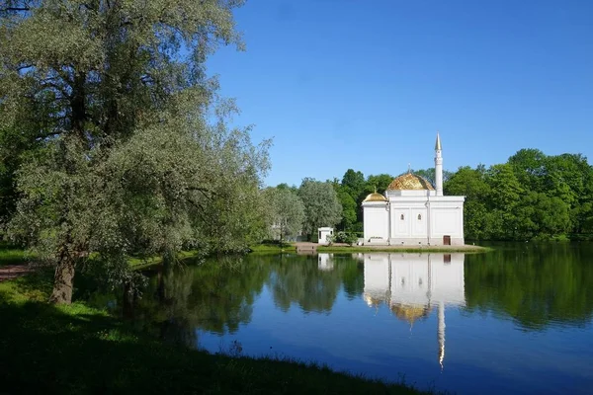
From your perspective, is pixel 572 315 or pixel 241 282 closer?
pixel 572 315

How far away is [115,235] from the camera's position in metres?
12.8

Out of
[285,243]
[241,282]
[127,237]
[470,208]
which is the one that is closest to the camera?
[127,237]

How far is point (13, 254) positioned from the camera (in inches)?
1001

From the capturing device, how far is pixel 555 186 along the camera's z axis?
76.0 meters

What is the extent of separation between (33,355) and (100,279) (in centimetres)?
723

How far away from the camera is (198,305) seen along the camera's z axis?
2269 centimetres

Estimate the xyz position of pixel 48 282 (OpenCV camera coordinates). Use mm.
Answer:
(-8746, 3020, 17484)

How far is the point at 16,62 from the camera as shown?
12812mm

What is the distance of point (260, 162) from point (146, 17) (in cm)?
558

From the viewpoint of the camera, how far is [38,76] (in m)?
13.2

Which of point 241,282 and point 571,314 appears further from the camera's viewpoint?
point 241,282

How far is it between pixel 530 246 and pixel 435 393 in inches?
2351

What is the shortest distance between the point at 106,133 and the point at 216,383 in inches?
359

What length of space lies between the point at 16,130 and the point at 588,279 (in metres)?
31.9

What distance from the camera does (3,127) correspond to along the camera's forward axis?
1349 centimetres

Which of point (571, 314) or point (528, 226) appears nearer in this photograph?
point (571, 314)

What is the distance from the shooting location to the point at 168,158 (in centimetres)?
1292

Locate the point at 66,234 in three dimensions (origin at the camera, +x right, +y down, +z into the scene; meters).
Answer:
(-6.22, 1.00, 13.39)

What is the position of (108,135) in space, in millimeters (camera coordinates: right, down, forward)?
(-5249, -1722, 13797)

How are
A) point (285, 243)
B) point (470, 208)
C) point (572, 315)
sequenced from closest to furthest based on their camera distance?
point (572, 315), point (285, 243), point (470, 208)

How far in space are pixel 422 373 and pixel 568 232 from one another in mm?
72859

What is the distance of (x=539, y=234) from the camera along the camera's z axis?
242ft
